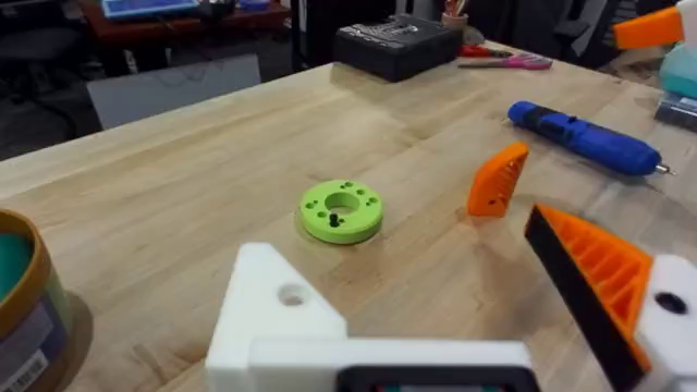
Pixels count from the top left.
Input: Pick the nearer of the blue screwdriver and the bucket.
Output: The bucket is closer.
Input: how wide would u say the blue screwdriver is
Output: My estimate is 5 cm.
